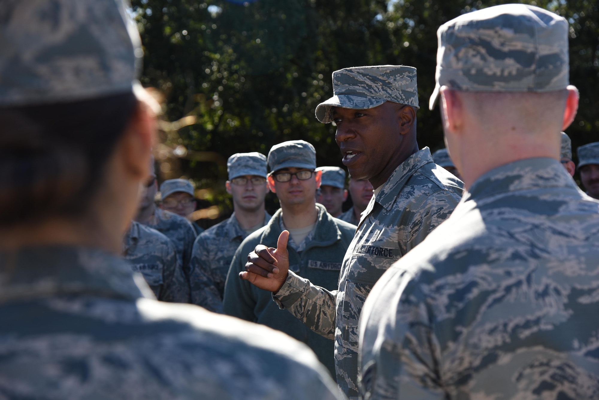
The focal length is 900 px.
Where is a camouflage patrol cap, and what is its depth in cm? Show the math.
Position in the image: (503, 51)
Opposite edges: (437, 57), (566, 45)
Apparent size = √((566 - 437)² + (57 - 45)²) = 130 px
Real size ≈ 21.1 cm
Depth = focal length · real size / apparent size = 900 · 21.1 / 130 = 146.1 cm
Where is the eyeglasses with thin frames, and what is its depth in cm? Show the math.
Position in the image: (288, 175)
Opposite edges: (272, 176), (313, 173)
Apparent size = √((313 - 272)² + (176 - 173)²) = 41 px
Real size ≈ 13.1 cm
Depth = focal length · real size / apparent size = 900 · 13.1 / 41 = 287.6 cm
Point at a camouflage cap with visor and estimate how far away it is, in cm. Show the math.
Position in the image: (369, 88)
Opposite edges: (318, 105), (415, 78)
Apparent size = √((415 - 318)² + (105 - 78)²) = 101 px
Real size ≈ 24.0 cm
Depth = focal length · real size / apparent size = 900 · 24.0 / 101 = 213.9 cm
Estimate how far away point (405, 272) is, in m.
1.434
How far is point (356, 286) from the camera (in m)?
1.951
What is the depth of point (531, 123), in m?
1.458
